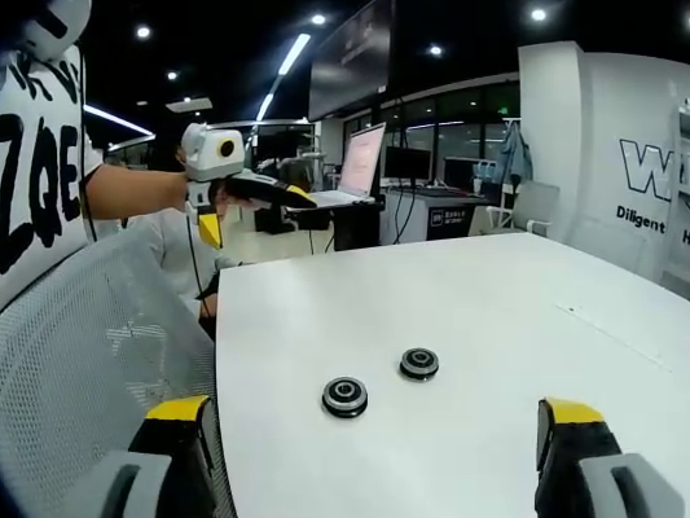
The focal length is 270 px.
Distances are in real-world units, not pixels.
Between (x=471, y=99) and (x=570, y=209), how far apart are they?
96.50 inches

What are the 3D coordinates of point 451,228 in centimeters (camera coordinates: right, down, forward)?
(93.3, -27.7, 228.6)

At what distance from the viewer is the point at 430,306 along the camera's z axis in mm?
432

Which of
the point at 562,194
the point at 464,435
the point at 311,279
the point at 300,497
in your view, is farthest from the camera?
the point at 562,194

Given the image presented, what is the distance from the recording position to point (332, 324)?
387mm

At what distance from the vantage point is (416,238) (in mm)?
2259

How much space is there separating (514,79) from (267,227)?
405.2 centimetres

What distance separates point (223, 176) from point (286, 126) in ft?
18.423

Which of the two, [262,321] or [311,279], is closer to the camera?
[262,321]

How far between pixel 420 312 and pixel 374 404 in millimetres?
201

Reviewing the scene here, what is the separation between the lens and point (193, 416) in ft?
0.272

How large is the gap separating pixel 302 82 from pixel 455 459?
16.170ft

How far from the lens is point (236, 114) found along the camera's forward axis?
15.563 ft

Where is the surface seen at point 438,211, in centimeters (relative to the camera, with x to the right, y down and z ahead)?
(77.8, -40.5, 219.2)

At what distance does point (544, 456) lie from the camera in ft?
0.188

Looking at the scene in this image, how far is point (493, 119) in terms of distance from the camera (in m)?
2.976

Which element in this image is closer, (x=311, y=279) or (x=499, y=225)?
(x=311, y=279)

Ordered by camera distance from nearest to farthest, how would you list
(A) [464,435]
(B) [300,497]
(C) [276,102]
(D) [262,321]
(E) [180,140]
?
(B) [300,497] → (A) [464,435] → (E) [180,140] → (D) [262,321] → (C) [276,102]

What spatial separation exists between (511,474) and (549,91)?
2.830m

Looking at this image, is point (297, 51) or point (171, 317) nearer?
point (171, 317)

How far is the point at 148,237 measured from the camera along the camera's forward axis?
654 mm

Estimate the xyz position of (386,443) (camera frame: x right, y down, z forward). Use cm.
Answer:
(3.3, 15.9, 19.6)

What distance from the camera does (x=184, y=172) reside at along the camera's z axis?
1.117 feet
